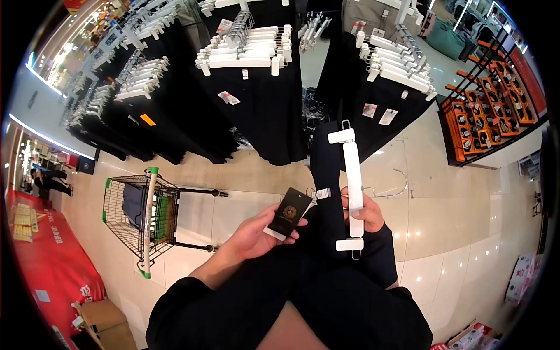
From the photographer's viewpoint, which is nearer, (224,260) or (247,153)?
(224,260)

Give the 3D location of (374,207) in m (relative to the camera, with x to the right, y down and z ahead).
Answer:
(0.197, 0.075, 0.338)

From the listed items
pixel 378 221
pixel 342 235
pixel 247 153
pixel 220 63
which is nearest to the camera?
pixel 378 221

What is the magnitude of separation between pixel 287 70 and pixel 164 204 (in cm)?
102.8

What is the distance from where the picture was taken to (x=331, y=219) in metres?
0.345

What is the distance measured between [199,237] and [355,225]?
62.75 inches

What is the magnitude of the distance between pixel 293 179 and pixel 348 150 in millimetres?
1282

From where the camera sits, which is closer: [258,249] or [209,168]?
[258,249]

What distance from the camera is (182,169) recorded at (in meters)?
1.698

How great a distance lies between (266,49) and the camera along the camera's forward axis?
1.594 feet

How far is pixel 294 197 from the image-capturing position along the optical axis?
338 mm

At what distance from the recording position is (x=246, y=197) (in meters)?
1.639

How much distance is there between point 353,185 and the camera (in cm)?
35.3

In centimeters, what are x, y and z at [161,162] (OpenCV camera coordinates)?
(-137.5, -11.2, 172.3)

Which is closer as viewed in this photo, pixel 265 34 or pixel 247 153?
pixel 265 34

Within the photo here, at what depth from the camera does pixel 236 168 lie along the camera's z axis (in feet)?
5.444

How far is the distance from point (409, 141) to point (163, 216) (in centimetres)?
221.9

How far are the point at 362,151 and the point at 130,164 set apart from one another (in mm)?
2514

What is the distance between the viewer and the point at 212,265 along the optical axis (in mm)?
347

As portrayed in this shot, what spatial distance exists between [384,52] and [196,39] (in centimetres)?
91.0

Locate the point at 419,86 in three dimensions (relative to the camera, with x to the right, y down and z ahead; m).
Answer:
(0.458, -0.283, 0.411)

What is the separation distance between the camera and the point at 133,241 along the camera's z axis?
0.832m

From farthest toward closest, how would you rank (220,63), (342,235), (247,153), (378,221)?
(247,153), (220,63), (342,235), (378,221)
